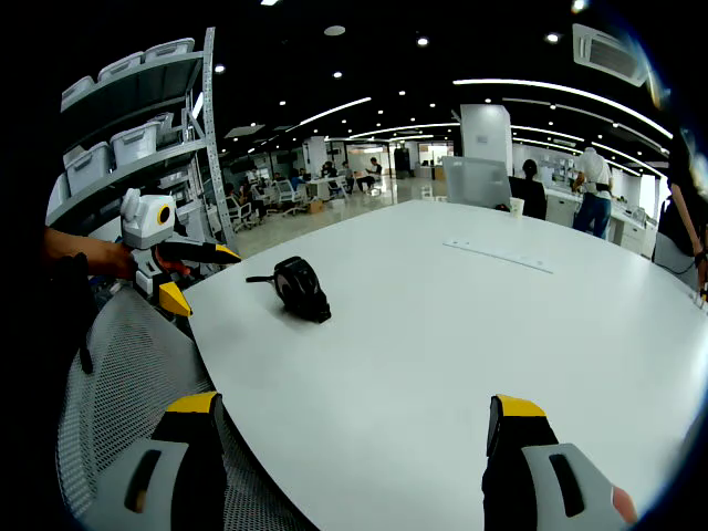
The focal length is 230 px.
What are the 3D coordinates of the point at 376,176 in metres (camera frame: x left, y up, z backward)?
(-0.418, 2.411, -5.000)

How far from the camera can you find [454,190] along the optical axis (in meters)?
1.138

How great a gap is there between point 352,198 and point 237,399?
498.4cm

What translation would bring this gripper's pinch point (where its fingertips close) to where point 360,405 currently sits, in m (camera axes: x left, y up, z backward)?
(0.002, -0.064, -0.088)

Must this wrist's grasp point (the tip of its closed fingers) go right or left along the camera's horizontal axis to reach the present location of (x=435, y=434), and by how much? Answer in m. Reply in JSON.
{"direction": "right", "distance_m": 0.067}

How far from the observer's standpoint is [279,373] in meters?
0.259

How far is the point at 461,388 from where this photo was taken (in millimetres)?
213

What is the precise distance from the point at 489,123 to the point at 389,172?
2540 millimetres

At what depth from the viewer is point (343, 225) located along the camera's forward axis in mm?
812

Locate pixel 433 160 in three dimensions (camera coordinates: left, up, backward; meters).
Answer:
(-1.760, 2.840, -4.810)

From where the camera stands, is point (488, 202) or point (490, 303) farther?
point (488, 202)

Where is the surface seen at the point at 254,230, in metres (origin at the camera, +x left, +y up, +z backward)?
(1.946, 0.951, -4.033)

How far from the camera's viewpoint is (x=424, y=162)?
4852 millimetres

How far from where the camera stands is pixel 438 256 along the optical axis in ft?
1.648

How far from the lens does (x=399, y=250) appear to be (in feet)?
1.803

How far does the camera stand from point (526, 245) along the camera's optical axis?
0.525 meters

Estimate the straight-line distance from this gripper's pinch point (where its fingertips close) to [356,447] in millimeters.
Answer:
100

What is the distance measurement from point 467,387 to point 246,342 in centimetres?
30.4

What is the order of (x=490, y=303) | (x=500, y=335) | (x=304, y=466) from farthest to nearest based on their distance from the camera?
(x=490, y=303)
(x=500, y=335)
(x=304, y=466)

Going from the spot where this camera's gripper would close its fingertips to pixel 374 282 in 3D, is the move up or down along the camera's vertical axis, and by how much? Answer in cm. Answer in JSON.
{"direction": "up", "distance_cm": 5.9}

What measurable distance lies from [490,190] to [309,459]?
1401 mm

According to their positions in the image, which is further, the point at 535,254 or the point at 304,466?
the point at 535,254

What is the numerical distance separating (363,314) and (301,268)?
0.116 metres

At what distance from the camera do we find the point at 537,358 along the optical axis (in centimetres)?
22.0

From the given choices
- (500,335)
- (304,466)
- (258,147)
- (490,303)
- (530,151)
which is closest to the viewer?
(304,466)

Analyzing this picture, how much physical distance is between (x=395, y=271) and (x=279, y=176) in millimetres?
5571

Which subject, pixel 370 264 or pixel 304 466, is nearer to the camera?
pixel 304 466
